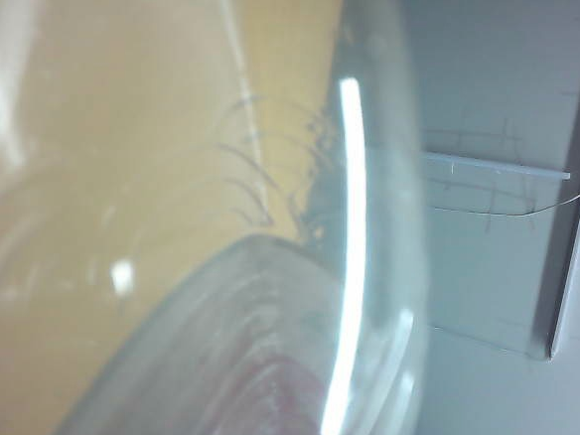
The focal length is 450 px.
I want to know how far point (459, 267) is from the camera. approximately 5.6 feet
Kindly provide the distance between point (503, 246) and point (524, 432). approximately 2.3 feet
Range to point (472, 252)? approximately 5.6 feet
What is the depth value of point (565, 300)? approximately 5.3 feet
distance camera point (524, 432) approximately 5.5 feet
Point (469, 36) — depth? approximately 5.5 feet
